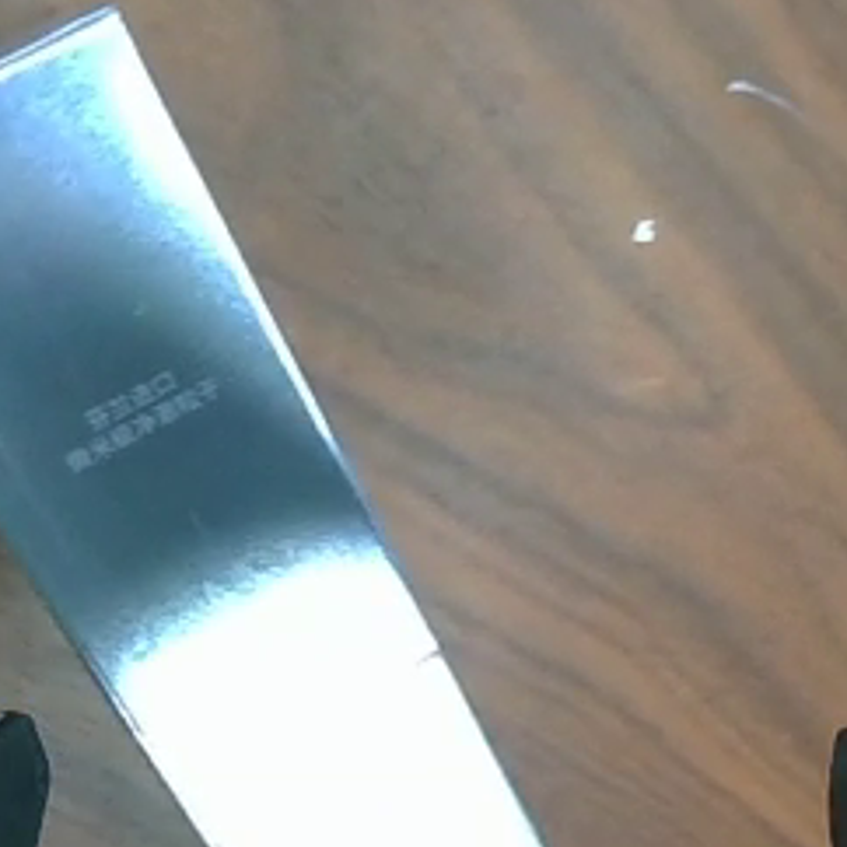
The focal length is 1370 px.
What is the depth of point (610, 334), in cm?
21.3
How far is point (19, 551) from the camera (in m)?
0.14
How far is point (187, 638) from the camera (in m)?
0.16
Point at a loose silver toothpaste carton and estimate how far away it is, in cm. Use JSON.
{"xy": [204, 558], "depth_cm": 15.4}
